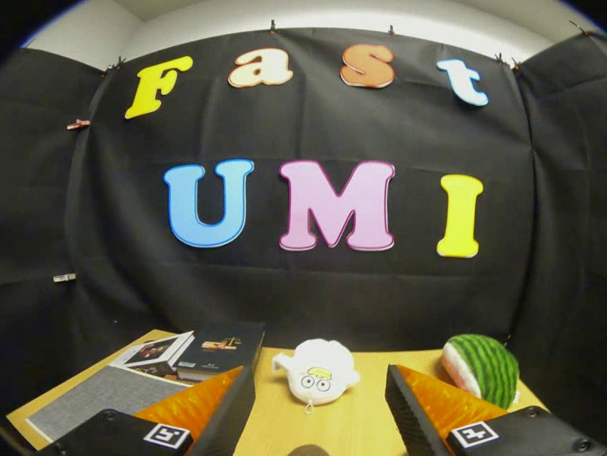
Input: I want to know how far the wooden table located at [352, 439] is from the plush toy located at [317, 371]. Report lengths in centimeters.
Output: ~18.1 centimeters
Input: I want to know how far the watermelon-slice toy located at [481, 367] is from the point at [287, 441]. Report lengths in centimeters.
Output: ~41.0 centimeters
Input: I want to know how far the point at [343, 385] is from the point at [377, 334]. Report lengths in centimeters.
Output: ~40.5 centimeters
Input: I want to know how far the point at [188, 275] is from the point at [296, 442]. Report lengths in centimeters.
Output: ~71.7 centimeters
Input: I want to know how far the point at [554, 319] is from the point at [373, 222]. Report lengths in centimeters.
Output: ~81.4 centimeters
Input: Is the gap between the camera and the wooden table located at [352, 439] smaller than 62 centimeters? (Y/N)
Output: Y
